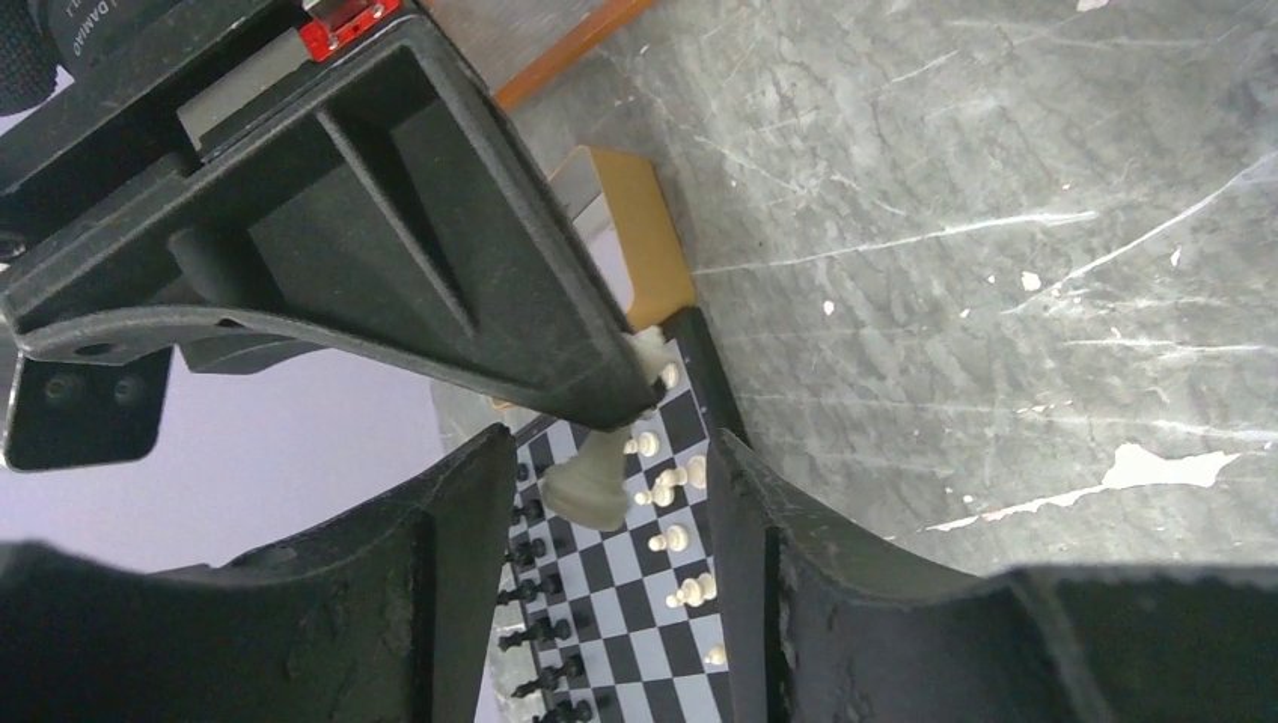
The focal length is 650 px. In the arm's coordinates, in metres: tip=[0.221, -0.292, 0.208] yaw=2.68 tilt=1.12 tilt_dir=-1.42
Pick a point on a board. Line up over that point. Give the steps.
Board: pixel (641, 640)
Spot straight below the gripper: (982, 393)
Error right in the image ≈ -0.202 m
Error up in the image ≈ -0.181 m
Image right, in the arm's axes = (cos(yaw), sin(yaw)) = (cos(2.68), sin(2.68)) = (-0.895, 0.445)
Image up, in the arm's axes = (-sin(yaw), cos(yaw)) = (-0.445, -0.895)
Move = error right × image right + error up × image up = -0.202 × (-0.895, 0.445) + (-0.181) × (-0.445, -0.895) = (0.261, 0.072) m
New position = tip + move = (0.221, -0.292) + (0.261, 0.072) = (0.482, -0.220) m
Length of the move = √(0.261² + 0.072²) = 0.271 m
Lined up to begin with (within 0.02 m)? 0.271 ≥ 0.02, so no
